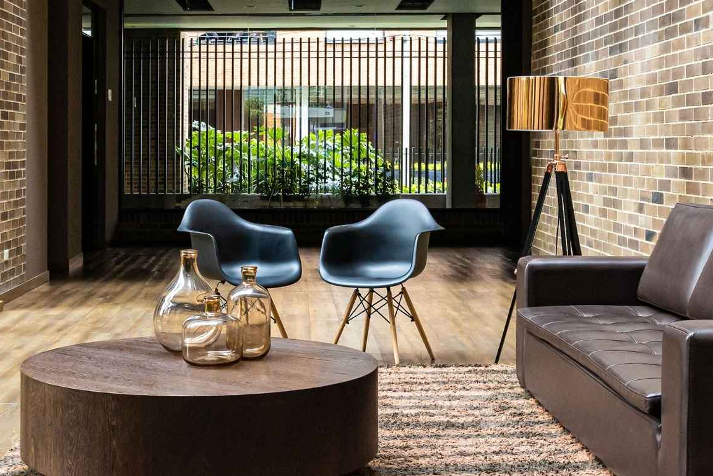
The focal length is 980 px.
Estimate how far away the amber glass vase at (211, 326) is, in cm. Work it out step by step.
Edge pixels: (211, 294), (211, 366)
Real size ~ 21.6 cm
Apparent size = 366 - 294 = 72 px
Distance = focal length * real size / apparent size = 980 * 21.6 / 72 = 294.0 cm
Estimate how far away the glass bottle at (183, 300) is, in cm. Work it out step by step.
Edge pixels: (197, 252), (157, 341)
Real size ~ 30.6 cm
Apparent size = sqrt((197 - 157)**2 + (341 - 252)**2) = 98 px
Distance = focal length * real size / apparent size = 980 * 30.6 / 98 = 306.0 cm
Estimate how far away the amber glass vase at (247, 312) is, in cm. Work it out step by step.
Edge pixels: (244, 265), (258, 358)
Real size ~ 29.3 cm
Apparent size = sqrt((258 - 244)**2 + (358 - 265)**2) = 94 px
Distance = focal length * real size / apparent size = 980 * 29.3 / 94 = 305.5 cm
